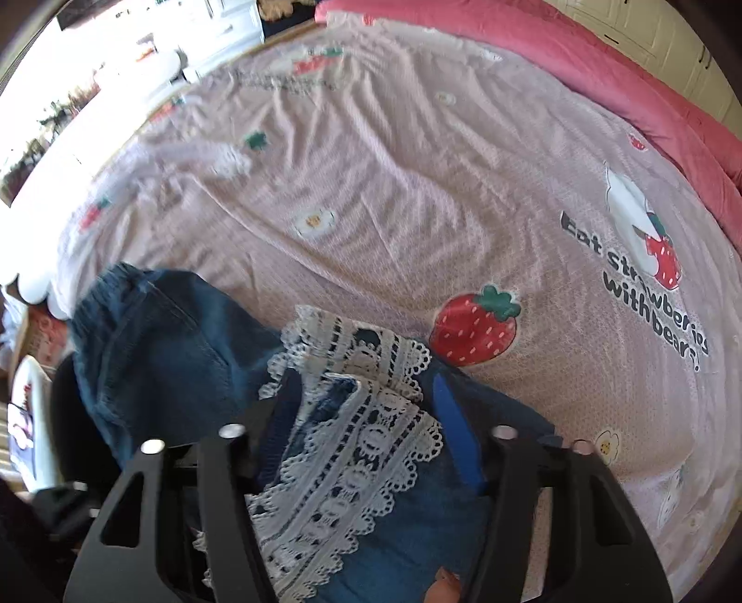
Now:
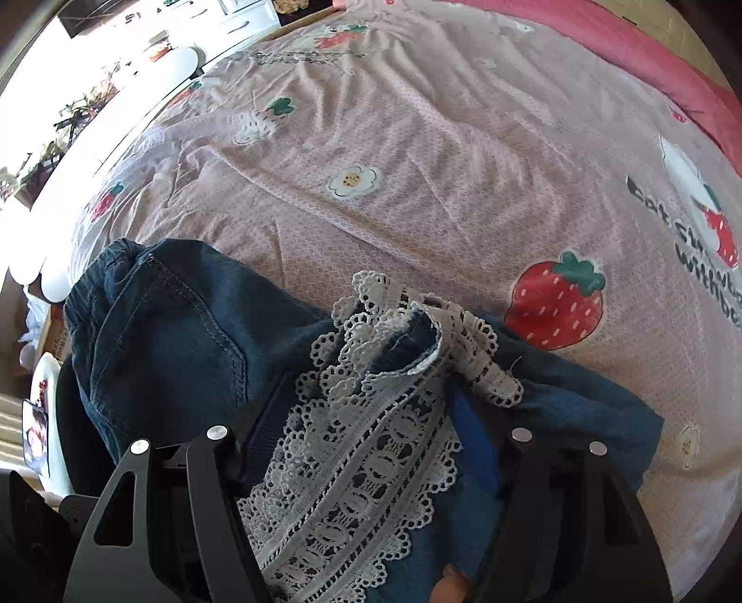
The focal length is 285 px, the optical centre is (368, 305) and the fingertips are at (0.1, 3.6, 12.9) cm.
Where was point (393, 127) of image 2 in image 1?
[351, 170]
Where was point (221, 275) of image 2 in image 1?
[210, 303]
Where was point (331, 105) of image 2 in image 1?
[301, 143]
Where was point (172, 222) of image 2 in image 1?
[160, 246]
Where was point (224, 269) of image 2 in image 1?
[213, 298]
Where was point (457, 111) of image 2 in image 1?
[409, 156]
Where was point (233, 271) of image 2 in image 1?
[220, 300]
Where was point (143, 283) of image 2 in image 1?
[147, 307]
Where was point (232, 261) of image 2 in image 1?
[218, 291]
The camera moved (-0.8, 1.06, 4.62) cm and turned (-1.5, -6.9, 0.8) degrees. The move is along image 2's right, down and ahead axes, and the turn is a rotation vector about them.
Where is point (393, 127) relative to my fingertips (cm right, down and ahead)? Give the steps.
Match in image 1: (351, 170)
Lens distortion: too large to triangulate
Estimated depth ≈ 19.5 cm
Right of the camera ≈ 1.9 cm
Down from the camera ≈ -14.2 cm
From the fingertips = (right, down, depth) − fingertips = (1.9, -14.2, 19.5) − (0.1, 3.6, 12.9) = (1.8, -17.8, 6.6) cm
If I closed now, would that point be between the fingertips? no
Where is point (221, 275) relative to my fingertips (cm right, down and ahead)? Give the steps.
Match in image 1: (210, 303)
Lens distortion: too large to triangulate
Estimated depth ≈ 13.5 cm
Right of the camera ≈ -7.7 cm
Down from the camera ≈ -1.6 cm
From the fingertips = (right, down, depth) − fingertips = (-7.7, -1.6, 13.5) − (0.1, 3.6, 12.9) = (-7.8, -5.2, 0.6) cm
If I closed now, would that point be between the fingertips? no
